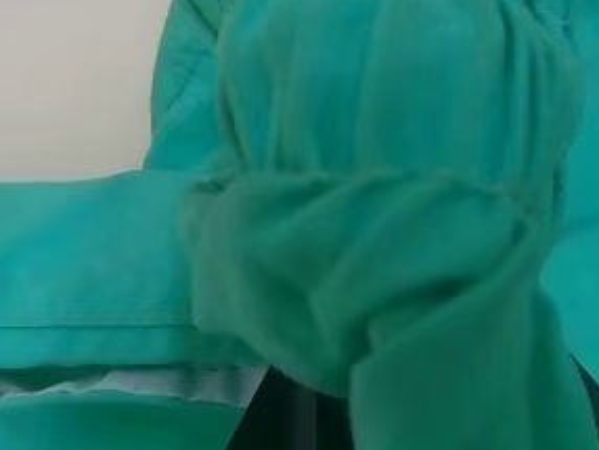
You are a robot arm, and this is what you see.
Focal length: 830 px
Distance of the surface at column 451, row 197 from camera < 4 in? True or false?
True.
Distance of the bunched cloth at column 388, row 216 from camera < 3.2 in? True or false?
True.
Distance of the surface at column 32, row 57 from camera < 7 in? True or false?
False.
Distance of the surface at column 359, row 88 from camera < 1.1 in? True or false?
False.
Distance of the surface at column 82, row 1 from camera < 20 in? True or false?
True.
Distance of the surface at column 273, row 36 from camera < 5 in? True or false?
True.
